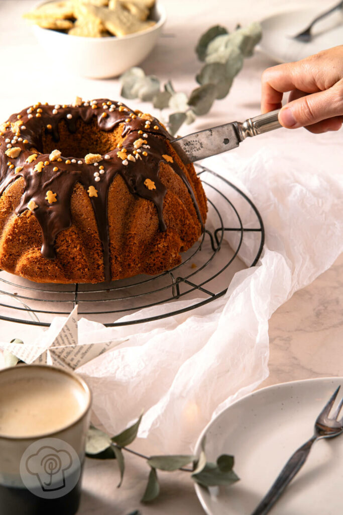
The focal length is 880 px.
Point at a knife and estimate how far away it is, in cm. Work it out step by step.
Pixel: (223, 137)
Edges: (177, 151), (277, 119)
Size in the image = √((277 - 177)² + (151 - 119)²) = 105 px
Real size ≈ 10.8 cm
Distance from the camera = focal length × real size / size in the image = 880 × 10.8 / 105 = 90.5 cm
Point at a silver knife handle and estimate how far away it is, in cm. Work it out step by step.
Pixel: (258, 124)
Edges: (238, 132), (277, 118)
Size in the image = √((277 - 238)² + (132 - 118)²) = 41 px
Real size ≈ 4.1 cm
Distance from the camera = focal length × real size / size in the image = 880 × 4.1 / 41 = 88.0 cm
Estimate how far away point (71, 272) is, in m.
0.838
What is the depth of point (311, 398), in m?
0.685
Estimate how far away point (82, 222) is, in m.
0.824
